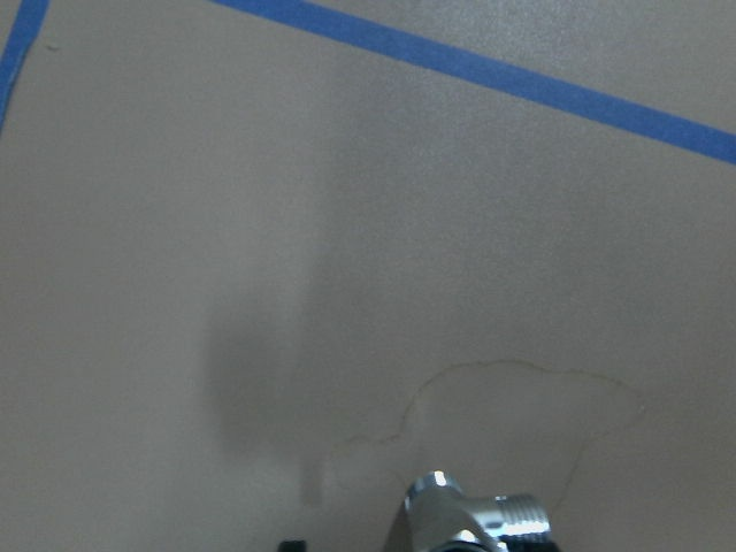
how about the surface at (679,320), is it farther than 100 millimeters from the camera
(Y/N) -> Y
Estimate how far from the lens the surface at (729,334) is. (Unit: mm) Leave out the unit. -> 183
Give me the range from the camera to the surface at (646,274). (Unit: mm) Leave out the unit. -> 184
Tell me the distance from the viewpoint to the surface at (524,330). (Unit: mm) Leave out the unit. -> 185
